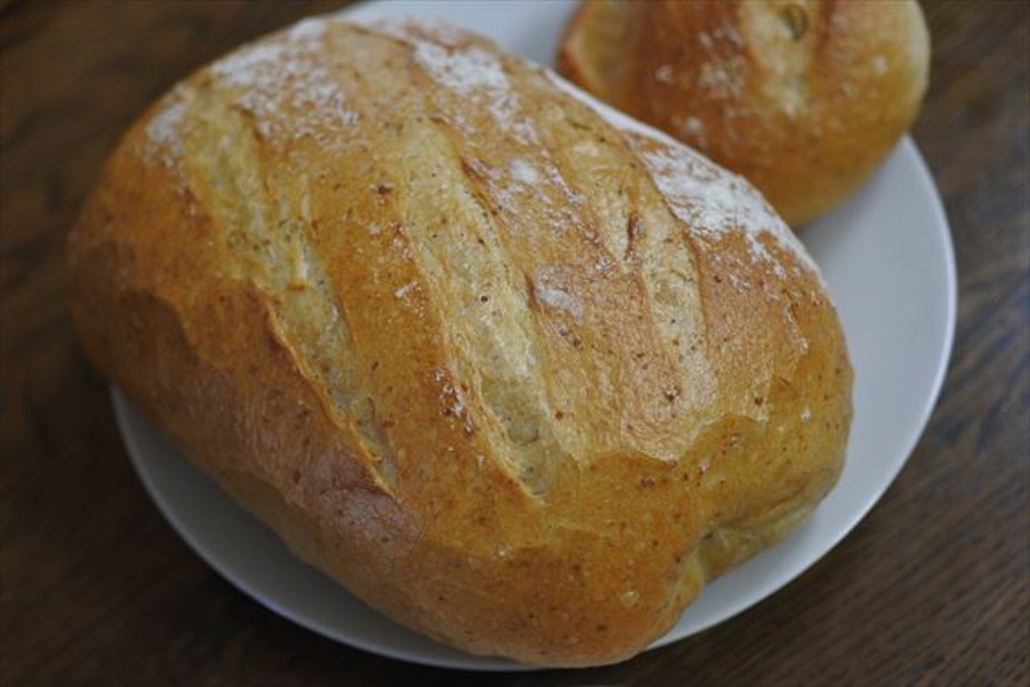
Operator: What's the golden brown bread loaf near (462,335)'s width?
Robot: about 5.7 inches
Operator: The plate rim near (657,644): how wide?
Robot: about 8.7 inches
Operator: At what distance from the camera does the golden brown bread loaf near (462,335) appear?
Robot: about 20.6 inches
